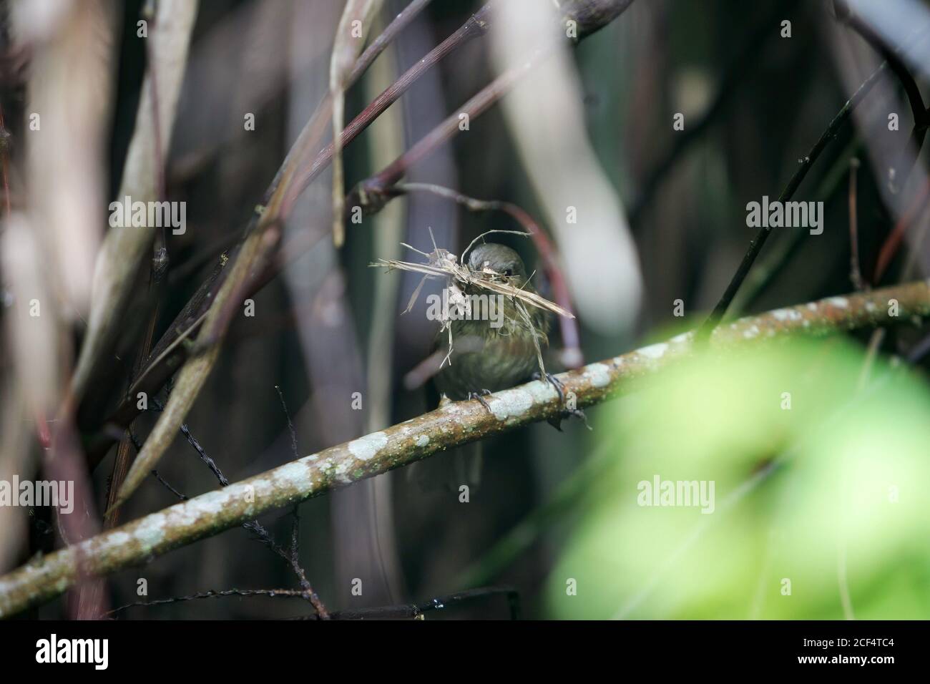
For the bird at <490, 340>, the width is 1.6 inches.
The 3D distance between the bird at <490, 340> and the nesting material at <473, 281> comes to 1.8 inches.
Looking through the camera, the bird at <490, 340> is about 13.9 inches away.
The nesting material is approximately 2.9 inches in width.
